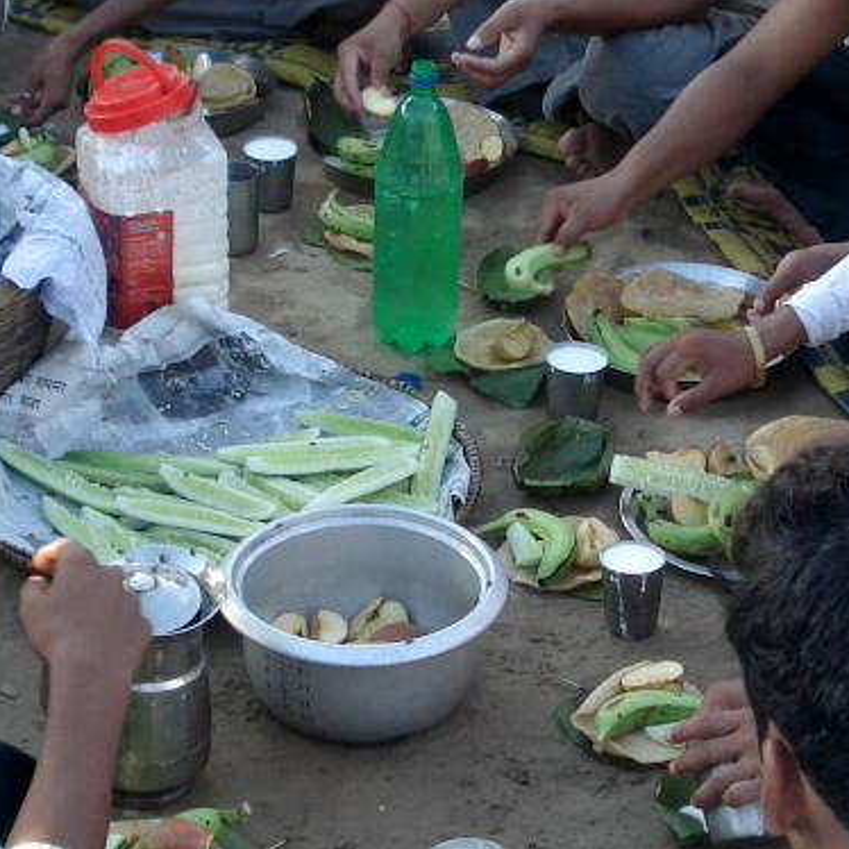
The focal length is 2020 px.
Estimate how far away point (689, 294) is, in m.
4.320
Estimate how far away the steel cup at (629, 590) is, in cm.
343.8
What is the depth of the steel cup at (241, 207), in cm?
466.4
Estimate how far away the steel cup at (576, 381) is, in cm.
401.6
